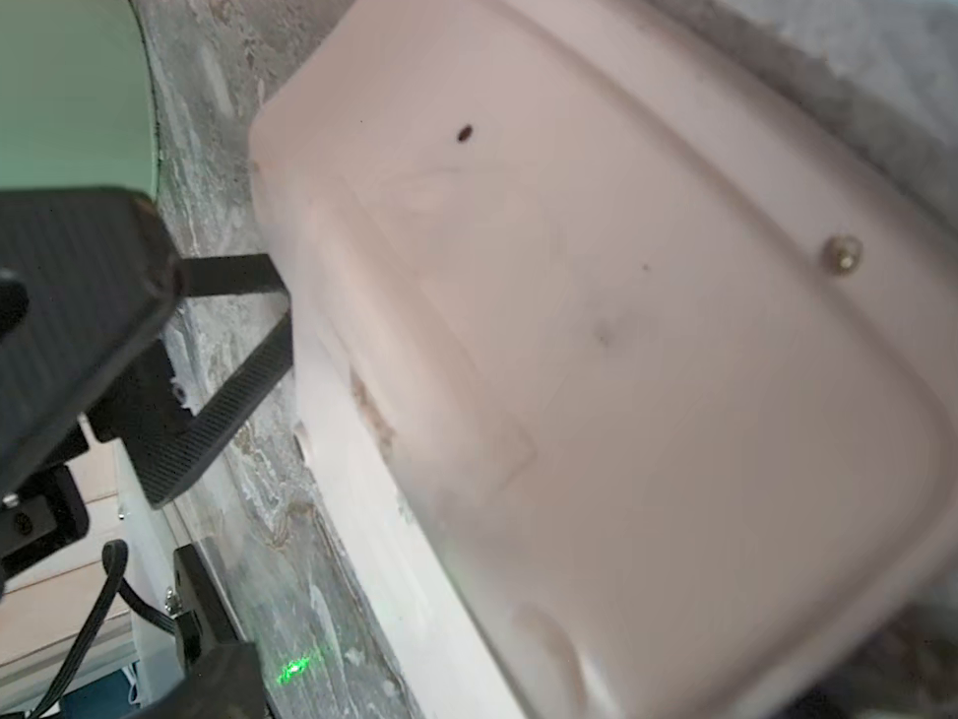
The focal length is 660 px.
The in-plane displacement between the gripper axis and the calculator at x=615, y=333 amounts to 1 cm to the right and 5 cm up.
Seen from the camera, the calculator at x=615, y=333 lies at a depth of 8 cm.
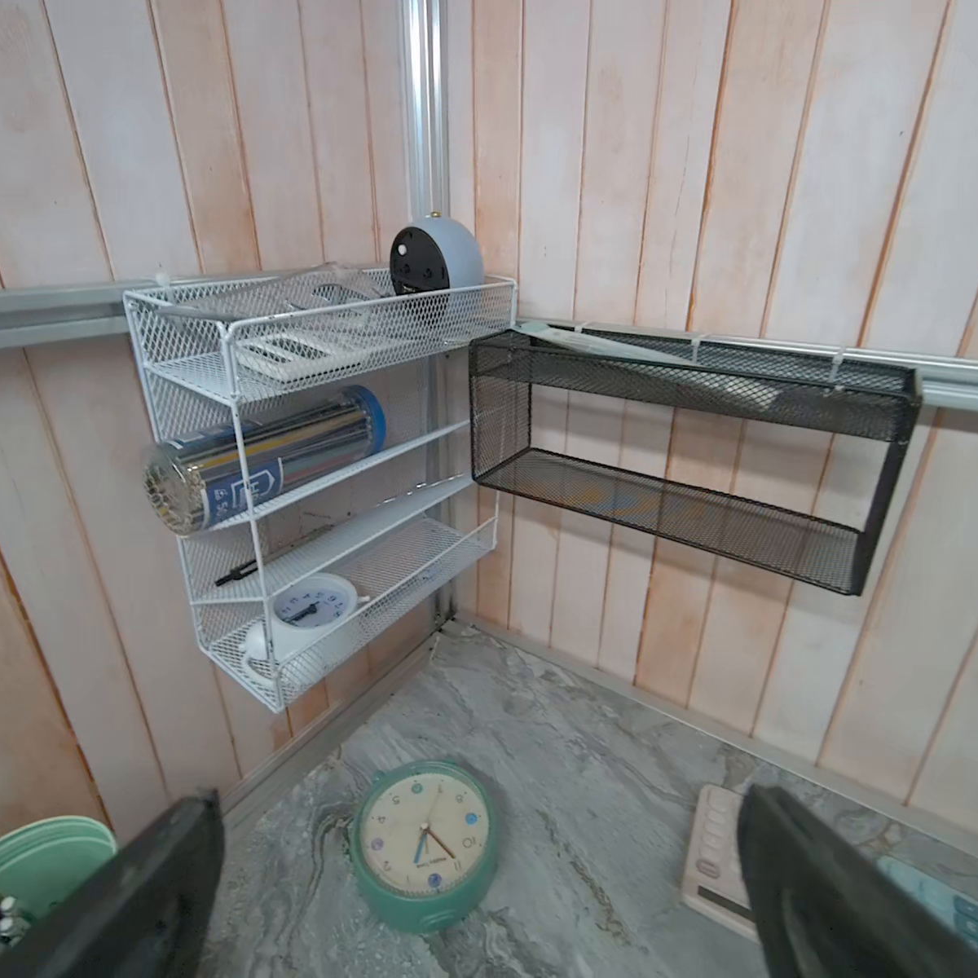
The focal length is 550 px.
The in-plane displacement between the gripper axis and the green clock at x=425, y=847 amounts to 4 cm to the left and 34 cm down.
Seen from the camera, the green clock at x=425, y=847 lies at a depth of 44 cm.
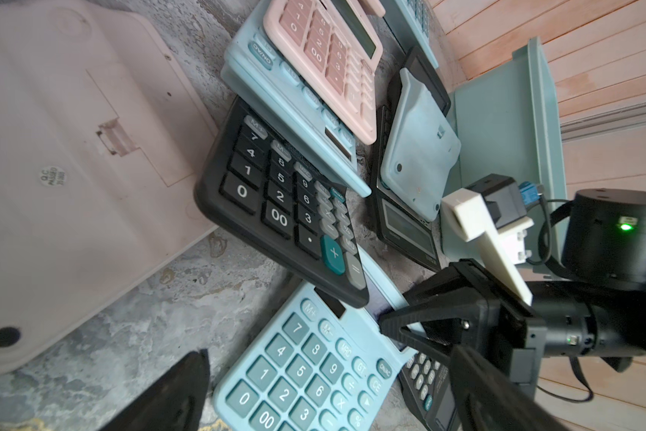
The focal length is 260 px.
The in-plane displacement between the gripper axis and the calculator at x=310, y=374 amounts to 1 cm to the left and 9 cm down.
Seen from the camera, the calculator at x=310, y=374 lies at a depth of 18 cm.
